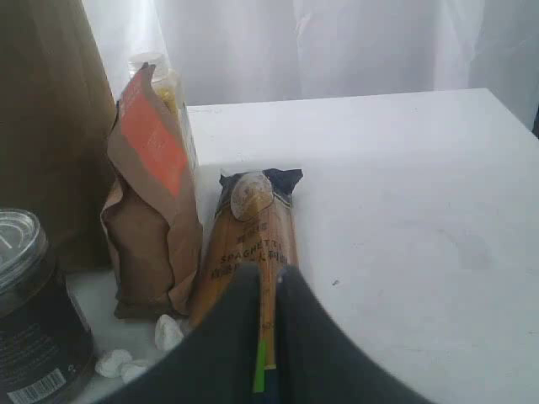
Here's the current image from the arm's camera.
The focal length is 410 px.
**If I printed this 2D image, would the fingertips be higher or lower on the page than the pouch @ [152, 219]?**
lower

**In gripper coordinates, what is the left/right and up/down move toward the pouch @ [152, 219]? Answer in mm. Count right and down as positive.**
[-78, 52]

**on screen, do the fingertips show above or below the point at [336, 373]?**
above

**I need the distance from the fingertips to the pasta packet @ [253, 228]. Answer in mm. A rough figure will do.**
251

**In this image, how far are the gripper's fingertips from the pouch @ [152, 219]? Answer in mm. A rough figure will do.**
186

